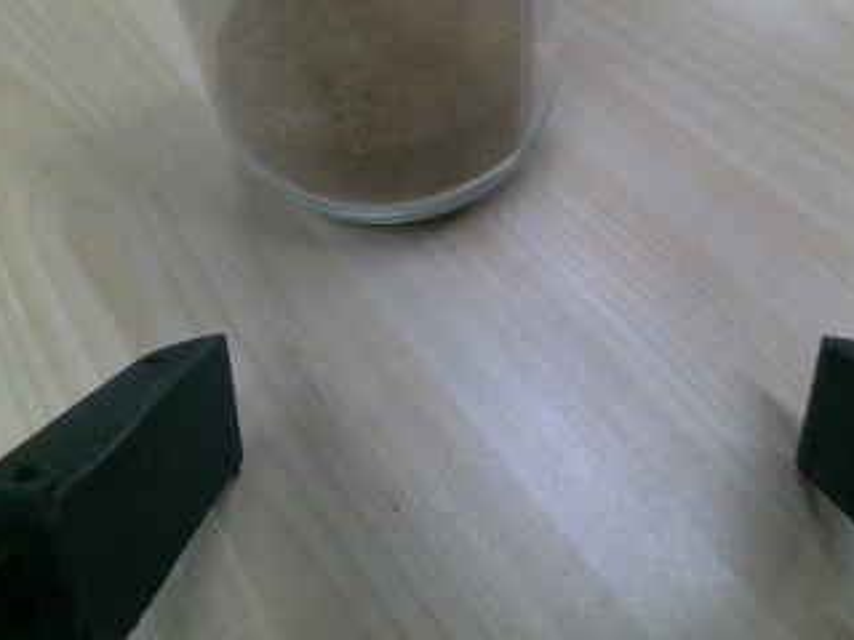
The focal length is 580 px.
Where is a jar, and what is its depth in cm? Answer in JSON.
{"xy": [382, 97], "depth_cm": 10.3}
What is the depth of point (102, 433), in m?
0.061
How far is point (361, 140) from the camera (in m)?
0.109
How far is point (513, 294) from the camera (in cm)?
12.2
